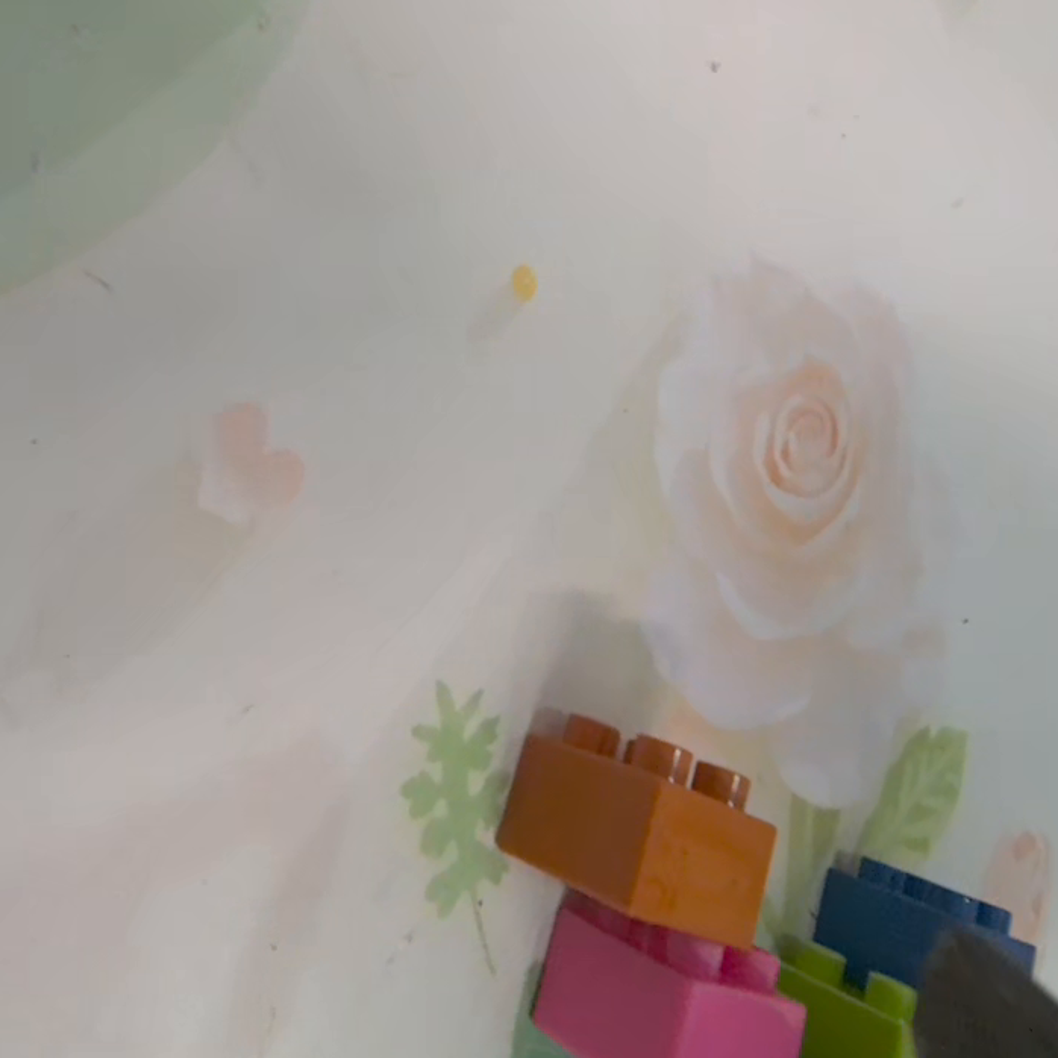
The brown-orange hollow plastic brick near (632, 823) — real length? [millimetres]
about 43mm
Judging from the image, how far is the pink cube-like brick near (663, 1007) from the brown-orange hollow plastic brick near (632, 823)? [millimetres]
about 31mm
